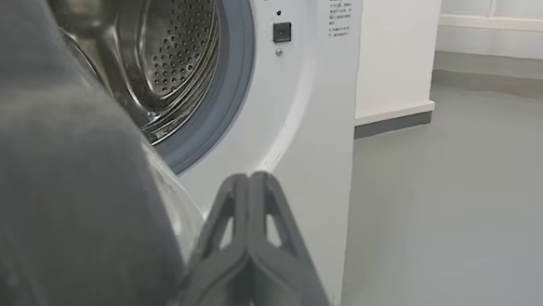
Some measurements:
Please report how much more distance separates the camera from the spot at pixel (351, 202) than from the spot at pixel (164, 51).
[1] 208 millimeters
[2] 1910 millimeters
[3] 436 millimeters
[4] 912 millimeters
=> 1
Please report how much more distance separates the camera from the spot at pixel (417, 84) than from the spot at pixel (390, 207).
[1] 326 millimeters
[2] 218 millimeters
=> 1
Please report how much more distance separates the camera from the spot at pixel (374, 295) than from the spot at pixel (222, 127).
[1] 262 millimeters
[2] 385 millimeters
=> 1
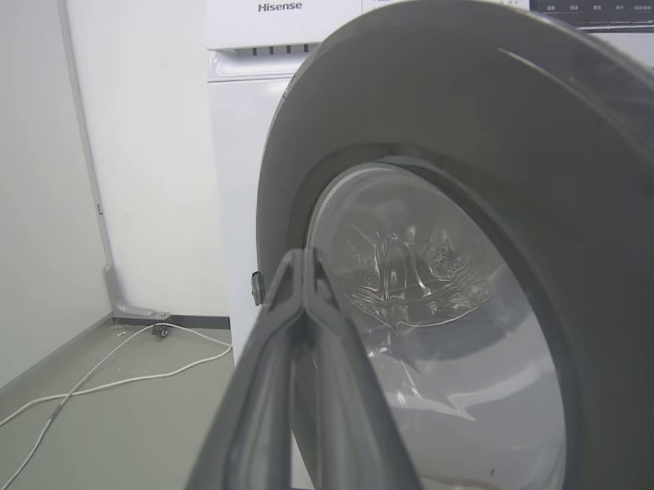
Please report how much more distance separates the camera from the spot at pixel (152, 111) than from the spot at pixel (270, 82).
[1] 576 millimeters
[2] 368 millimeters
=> 1
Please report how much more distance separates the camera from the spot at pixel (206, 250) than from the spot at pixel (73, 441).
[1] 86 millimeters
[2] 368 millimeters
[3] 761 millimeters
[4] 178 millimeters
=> 2
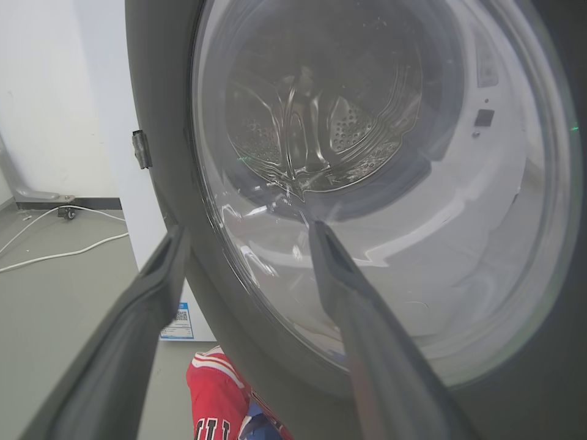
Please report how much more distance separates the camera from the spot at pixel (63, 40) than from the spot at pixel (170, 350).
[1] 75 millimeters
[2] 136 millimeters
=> 2
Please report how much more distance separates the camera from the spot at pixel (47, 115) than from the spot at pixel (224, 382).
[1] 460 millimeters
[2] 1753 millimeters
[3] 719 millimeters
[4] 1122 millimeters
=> 1
